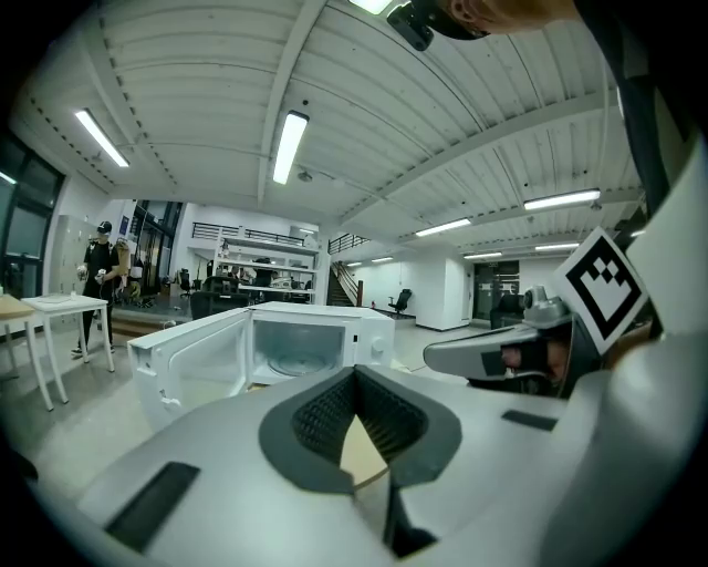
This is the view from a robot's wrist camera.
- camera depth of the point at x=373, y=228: 14.6 feet
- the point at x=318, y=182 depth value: 8.5 feet
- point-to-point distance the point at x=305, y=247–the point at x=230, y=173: 6.3 feet
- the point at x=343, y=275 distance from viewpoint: 19.6 feet
